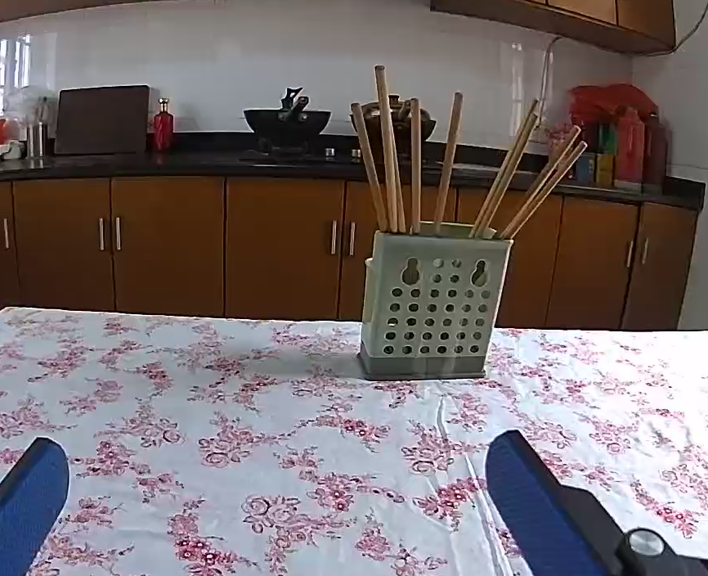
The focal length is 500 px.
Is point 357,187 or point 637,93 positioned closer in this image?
point 357,187

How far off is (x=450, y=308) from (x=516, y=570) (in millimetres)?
264

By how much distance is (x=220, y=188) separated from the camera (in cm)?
151.4

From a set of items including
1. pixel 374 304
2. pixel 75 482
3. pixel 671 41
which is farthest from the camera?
pixel 671 41

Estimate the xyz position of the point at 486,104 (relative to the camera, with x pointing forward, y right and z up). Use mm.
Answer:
(2121, 618, 817)

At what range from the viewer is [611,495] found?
318 millimetres

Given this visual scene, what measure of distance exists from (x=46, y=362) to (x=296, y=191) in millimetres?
1197

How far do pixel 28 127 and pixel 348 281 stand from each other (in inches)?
60.22

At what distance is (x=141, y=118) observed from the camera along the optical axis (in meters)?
1.871

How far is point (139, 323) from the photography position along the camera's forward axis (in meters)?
0.544

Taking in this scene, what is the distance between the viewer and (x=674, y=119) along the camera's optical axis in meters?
1.910

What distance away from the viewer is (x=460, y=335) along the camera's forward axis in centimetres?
48.6

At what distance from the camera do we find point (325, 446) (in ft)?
1.191

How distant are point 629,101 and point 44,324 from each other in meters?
2.392

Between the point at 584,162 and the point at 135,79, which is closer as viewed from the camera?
the point at 135,79

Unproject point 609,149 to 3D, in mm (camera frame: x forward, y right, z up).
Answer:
(2034, 1183, 620)

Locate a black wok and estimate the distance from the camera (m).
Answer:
(286, 120), 1.628 m

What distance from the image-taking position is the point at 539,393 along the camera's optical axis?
47.6 cm

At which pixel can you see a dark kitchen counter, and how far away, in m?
[84,164], 1.440 m
